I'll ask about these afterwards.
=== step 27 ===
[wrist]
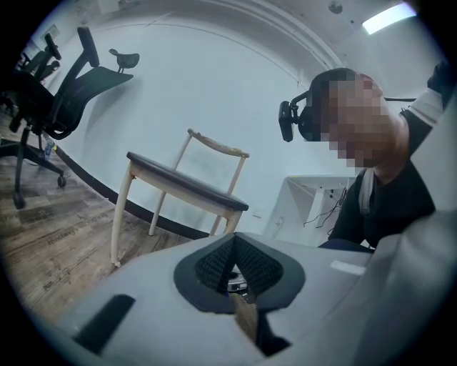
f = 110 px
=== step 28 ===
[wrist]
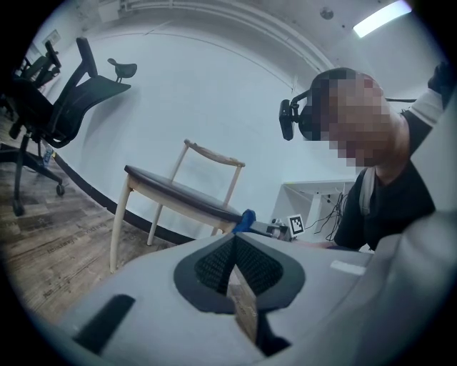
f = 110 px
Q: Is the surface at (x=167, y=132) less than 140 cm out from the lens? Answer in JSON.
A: {"estimate": true}
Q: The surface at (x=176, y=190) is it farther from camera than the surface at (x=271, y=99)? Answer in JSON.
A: {"estimate": false}
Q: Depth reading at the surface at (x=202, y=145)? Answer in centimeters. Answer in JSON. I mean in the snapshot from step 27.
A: {"estimate_cm": 74.3}
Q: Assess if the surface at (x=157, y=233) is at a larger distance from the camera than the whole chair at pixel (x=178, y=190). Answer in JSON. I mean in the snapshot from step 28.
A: {"estimate": true}
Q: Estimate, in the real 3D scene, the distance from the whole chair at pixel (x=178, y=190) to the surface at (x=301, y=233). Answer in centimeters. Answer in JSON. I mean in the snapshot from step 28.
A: {"estimate_cm": 38.9}
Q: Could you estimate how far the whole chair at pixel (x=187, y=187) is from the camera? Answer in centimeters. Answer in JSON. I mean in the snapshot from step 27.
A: {"estimate_cm": 25.1}
